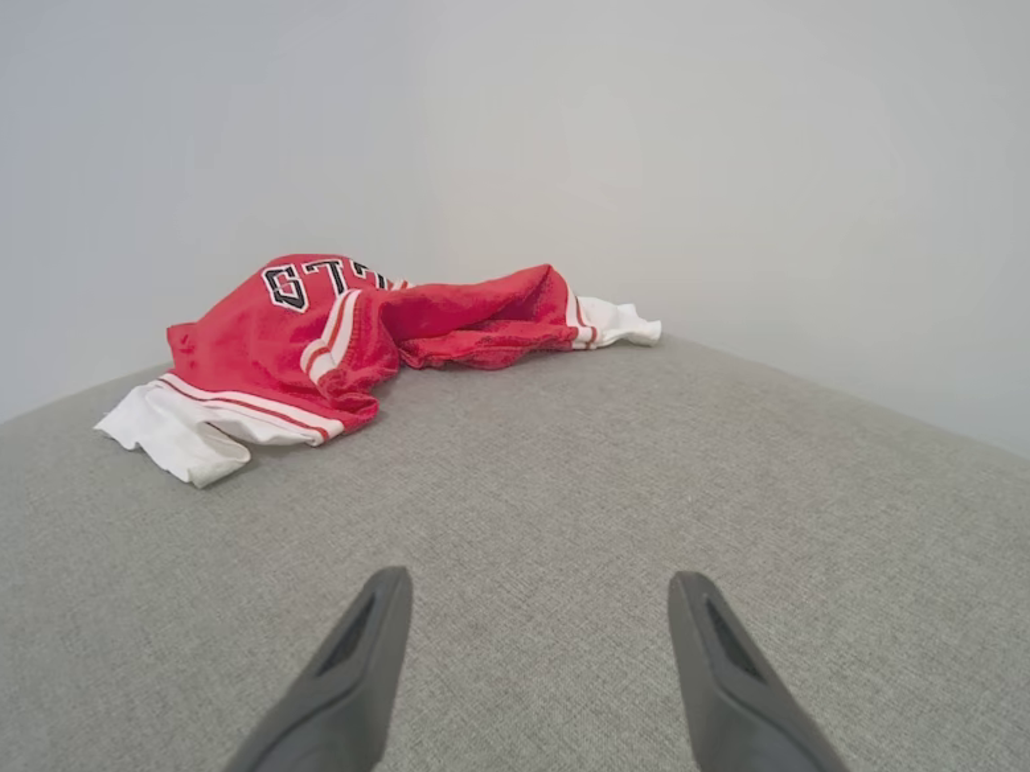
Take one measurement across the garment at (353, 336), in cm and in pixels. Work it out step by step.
Actual size ≈ 30.7 cm
Endpoints: (105, 415), (555, 272)
Apparent size = √((555 − 105)² + (415 − 272)²) = 472 px
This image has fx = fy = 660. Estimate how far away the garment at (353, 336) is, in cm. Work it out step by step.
Depth = focal length × actual size ÷ apparent size = 660 × 30.7 ÷ 472 = 42.9 cm
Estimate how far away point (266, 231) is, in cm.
92.8
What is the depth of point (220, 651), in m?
0.240
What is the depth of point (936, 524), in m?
0.267
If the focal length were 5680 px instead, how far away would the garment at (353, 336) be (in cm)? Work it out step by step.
Depth = focal length × actual size ÷ apparent size = 5680 × 30.7 ÷ 472 = 369.4 cm
